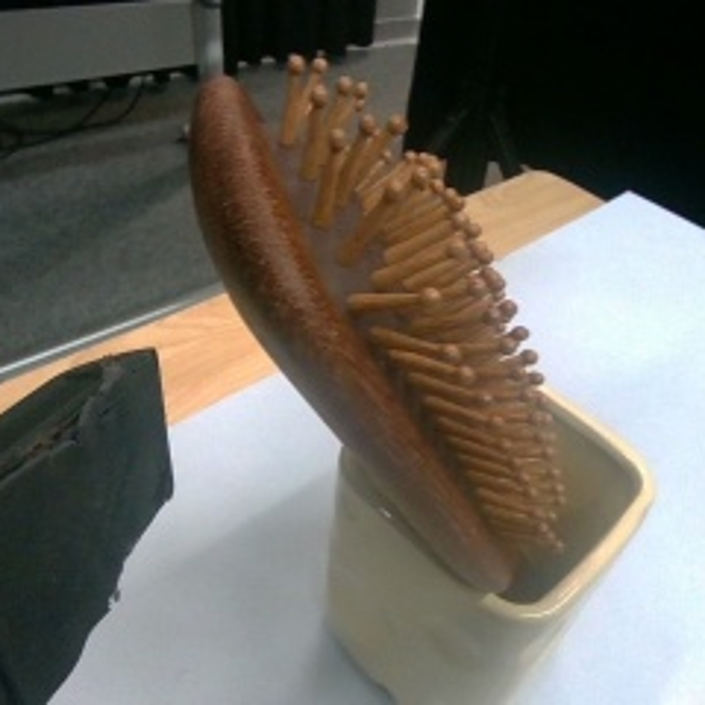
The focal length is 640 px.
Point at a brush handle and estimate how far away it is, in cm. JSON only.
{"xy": [306, 336], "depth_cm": 8.8}
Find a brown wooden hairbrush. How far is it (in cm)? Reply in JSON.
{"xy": [351, 257], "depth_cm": 9.9}
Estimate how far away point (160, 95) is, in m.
1.965
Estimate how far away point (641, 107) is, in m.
1.206
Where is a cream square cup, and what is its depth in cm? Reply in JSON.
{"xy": [447, 641], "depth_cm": 18.6}
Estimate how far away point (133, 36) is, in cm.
144.9
